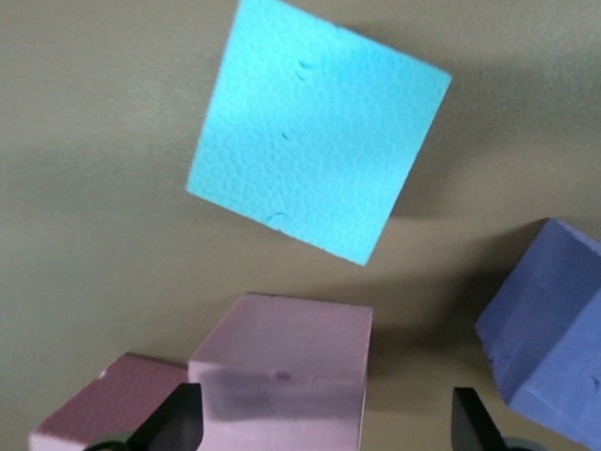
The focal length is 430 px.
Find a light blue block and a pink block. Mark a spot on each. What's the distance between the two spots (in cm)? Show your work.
Light blue block: pixel (318, 134), depth ≈ 11.9 cm
Pink block: pixel (287, 392), depth ≈ 14.8 cm
Difference in the image plane ≈ 8.3 cm
Depth difference = 14.8 - 11.9 = 2.9 cm
Straight-line distance = √(difference in the image plane² + depth difference²) = √(8.3² + 2.9²) = 8.8 cm
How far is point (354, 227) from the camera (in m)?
0.13
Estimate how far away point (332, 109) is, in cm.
11.6
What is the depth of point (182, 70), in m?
0.17
